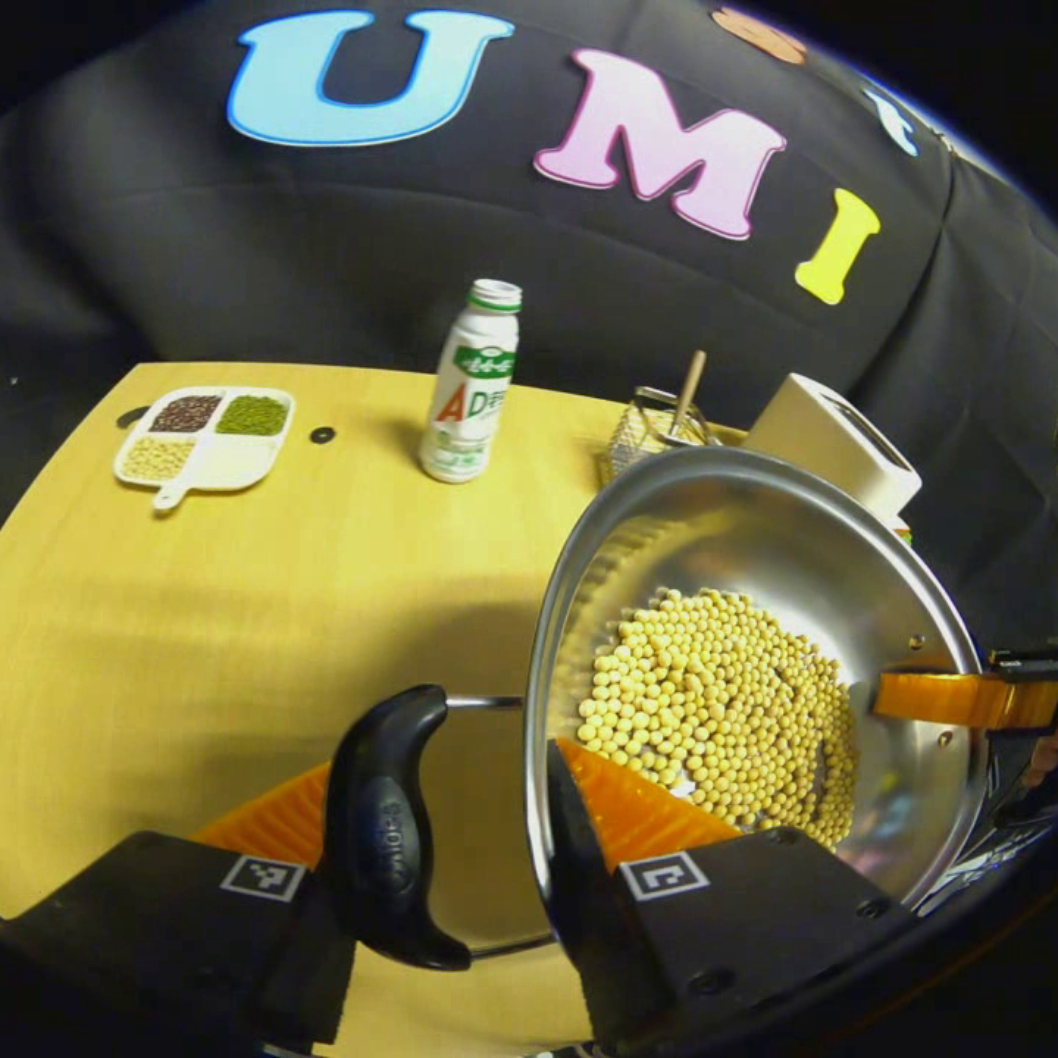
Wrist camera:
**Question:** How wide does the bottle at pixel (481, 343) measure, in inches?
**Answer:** 2.2 in

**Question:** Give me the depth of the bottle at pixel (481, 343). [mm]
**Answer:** 320 mm

